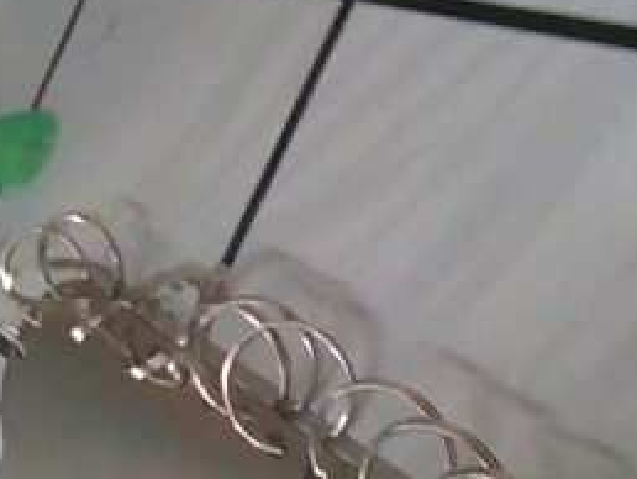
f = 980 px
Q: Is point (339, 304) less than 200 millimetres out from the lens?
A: yes
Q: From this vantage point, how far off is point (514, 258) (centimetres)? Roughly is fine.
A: Around 15 centimetres.
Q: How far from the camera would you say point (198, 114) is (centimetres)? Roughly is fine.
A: Maybe 21 centimetres.
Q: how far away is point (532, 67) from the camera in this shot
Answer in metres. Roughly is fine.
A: Close to 0.16 metres.
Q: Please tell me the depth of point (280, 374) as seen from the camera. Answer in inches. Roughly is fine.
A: About 7 inches from the camera.
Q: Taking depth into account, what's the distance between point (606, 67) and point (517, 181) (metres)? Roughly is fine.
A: About 0.02 metres, straight-line.
